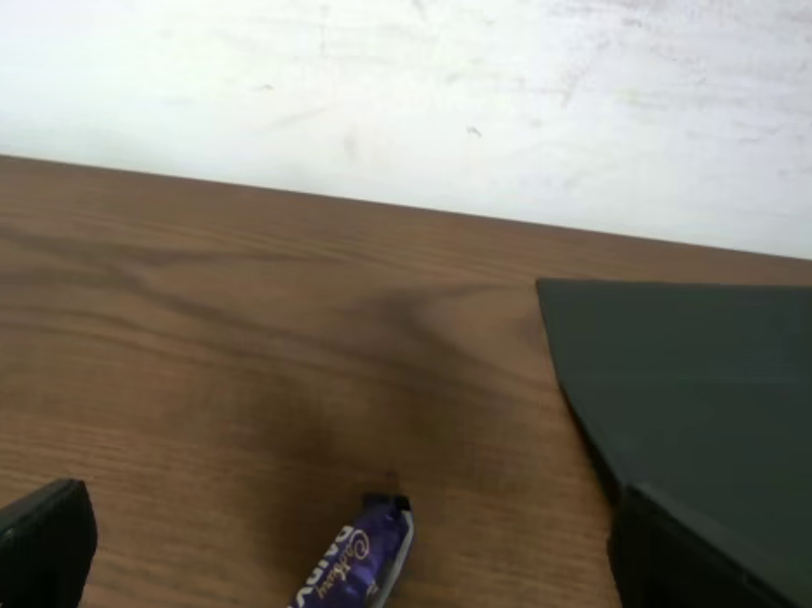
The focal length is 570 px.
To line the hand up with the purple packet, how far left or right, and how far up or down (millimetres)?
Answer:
You'd go 2 mm left and 143 mm down.
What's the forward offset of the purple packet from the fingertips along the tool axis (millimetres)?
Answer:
92 mm in the pointing direction.
